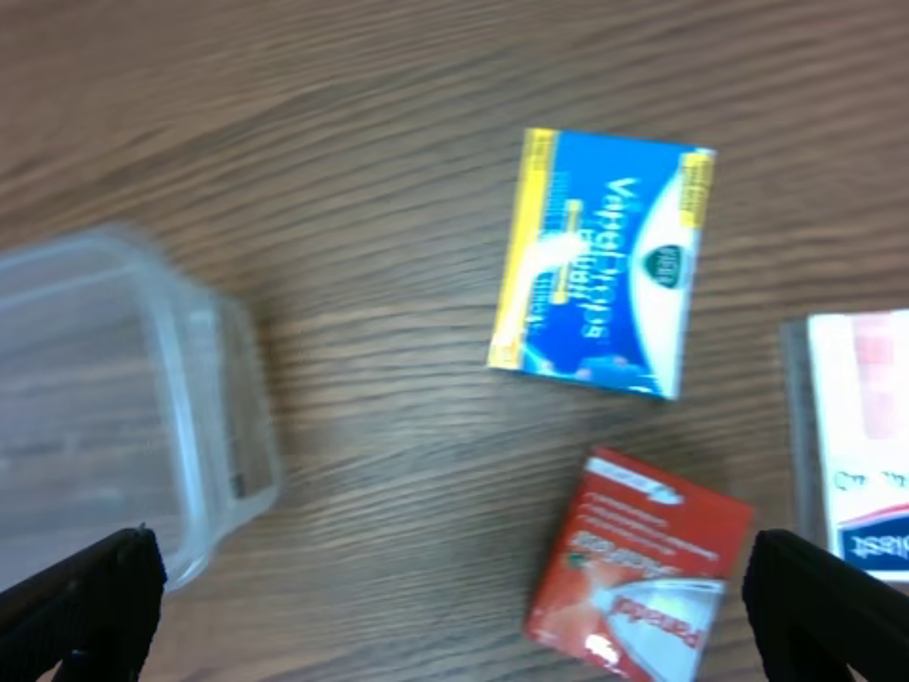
| the container @ (57,410) along-axis offset from the gripper tips | 205 millimeters |
| forward end effector travel left to the red box @ (650,538) | 126 millimeters |
| the container @ (57,410) side relative to gripper (left/right) | Left |
